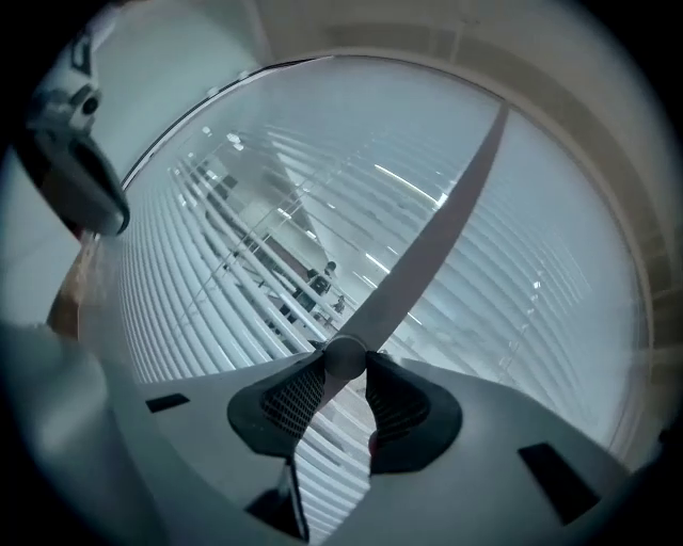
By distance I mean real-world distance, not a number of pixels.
**Question:** What's the spatial distance between the spot at pixel [439, 133] and the spot at pixel [337, 366]? Answer in a sentence.
**Answer:** A string stretched from the spot at pixel [439, 133] to the spot at pixel [337, 366] would measure 36.4 cm.

**Question:** how far the spot at pixel [403, 279] from the spot at pixel [366, 306]
Answer in a sentence.
**Answer:** Taking depth into account, the spot at pixel [403, 279] and the spot at pixel [366, 306] are 3.4 cm apart.

**Question:** What's the camera's distance to the spot at pixel [366, 306]? Answer in a sentence.
**Answer:** The camera depth at the spot at pixel [366, 306] is 11.7 cm.

**Question:** What's the z-distance of the spot at pixel [403, 279] from the camera? Answer in a sentence.
**Answer:** From where the picture was taken, the spot at pixel [403, 279] is about 11.3 cm away.

**Question:** Can you measure the spot at pixel [473, 202] to the spot at pixel [429, 245]? Answer in a sentence.
**Answer:** From the spot at pixel [473, 202] to the spot at pixel [429, 245] it is 7.8 cm.

**Question:** Depth estimate for the spot at pixel [444, 255], please. Answer in a sentence.
**Answer:** In this image, the depth of the spot at pixel [444, 255] is roughly 12.8 cm.

